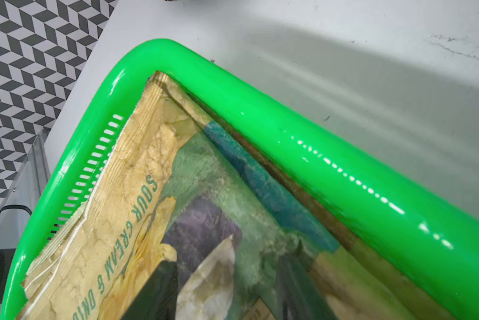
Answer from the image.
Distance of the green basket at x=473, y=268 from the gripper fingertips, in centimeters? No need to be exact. 8 centimeters from the fingertips.
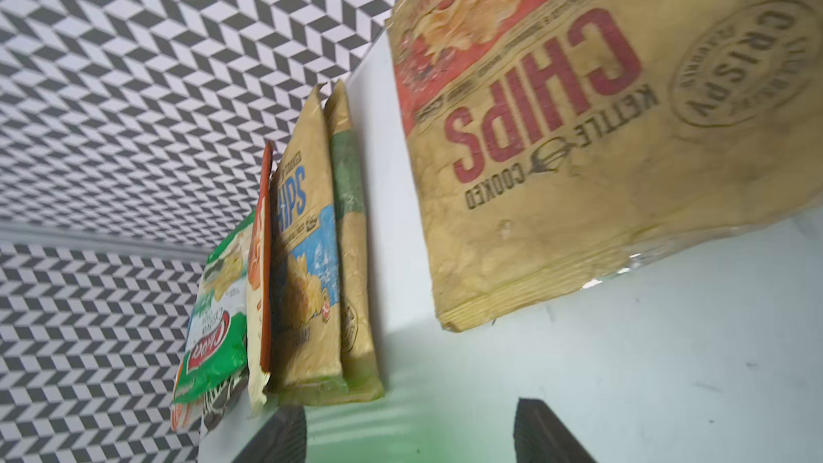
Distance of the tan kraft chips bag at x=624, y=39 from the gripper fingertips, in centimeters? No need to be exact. 19 centimeters from the fingertips.
